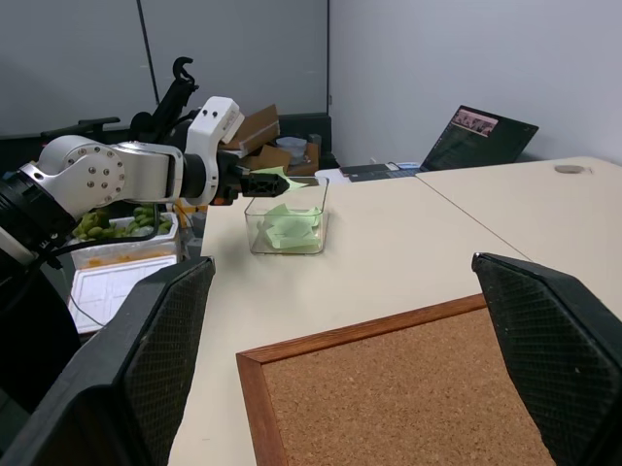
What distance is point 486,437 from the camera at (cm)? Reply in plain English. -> The distance between the lens and point 486,437 is 23.7 centimetres.
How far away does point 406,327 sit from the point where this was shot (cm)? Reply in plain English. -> Looking through the camera, point 406,327 is about 33.3 centimetres away.
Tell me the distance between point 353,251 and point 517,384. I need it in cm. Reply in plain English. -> Measured point to point, point 353,251 and point 517,384 are 40.5 centimetres apart.
